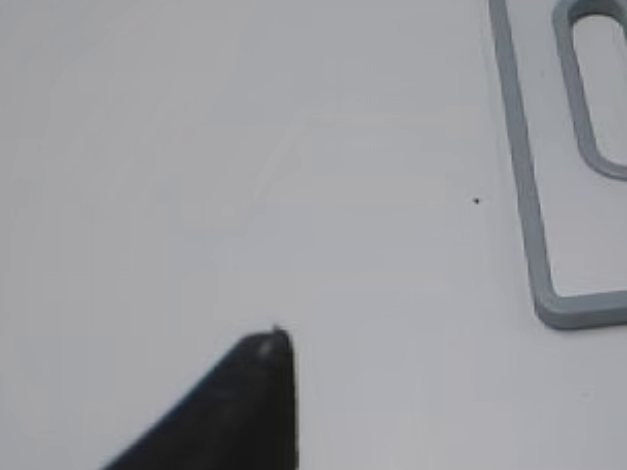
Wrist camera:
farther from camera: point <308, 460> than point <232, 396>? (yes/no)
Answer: Yes.
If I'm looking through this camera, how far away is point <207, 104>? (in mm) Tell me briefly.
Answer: Around 463 mm.
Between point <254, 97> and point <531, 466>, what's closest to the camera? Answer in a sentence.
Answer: That's point <531, 466>.
